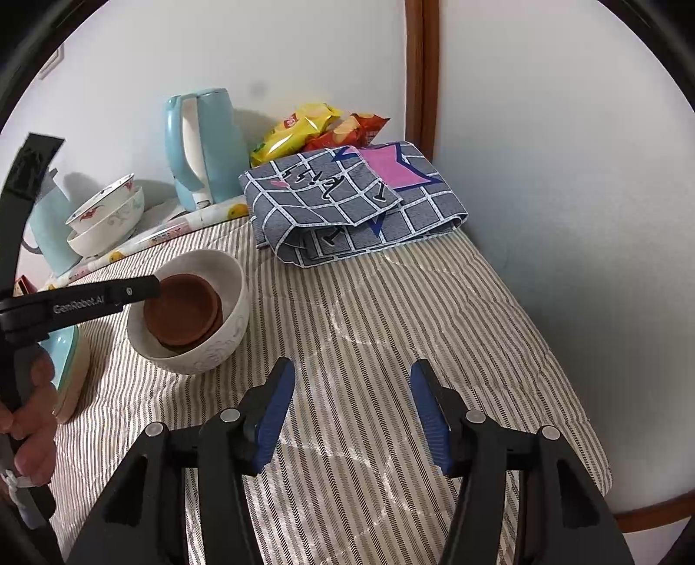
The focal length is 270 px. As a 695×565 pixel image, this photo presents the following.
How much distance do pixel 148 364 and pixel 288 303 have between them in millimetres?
170

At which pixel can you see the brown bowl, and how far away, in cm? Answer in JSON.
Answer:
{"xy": [183, 311], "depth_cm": 20.2}

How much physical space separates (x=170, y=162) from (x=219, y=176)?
9.5 cm

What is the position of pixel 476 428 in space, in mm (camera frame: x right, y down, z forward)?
(37, 40, 68)

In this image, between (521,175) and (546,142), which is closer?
(546,142)

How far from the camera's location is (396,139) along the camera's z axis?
0.54m

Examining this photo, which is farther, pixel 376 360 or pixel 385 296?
pixel 385 296

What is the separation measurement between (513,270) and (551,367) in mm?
239

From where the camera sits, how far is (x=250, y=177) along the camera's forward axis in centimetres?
31.3

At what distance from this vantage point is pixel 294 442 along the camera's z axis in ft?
0.57

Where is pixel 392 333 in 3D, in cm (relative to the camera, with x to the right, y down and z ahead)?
(3.5, 3.3, 23.8)

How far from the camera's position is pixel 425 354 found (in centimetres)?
22.3

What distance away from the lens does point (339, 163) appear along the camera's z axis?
0.33 m

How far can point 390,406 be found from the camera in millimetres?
192

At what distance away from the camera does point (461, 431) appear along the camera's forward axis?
70mm

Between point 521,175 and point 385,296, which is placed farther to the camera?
point 521,175

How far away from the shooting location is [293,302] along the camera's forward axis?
26.3cm

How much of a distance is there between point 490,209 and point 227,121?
0.47 m
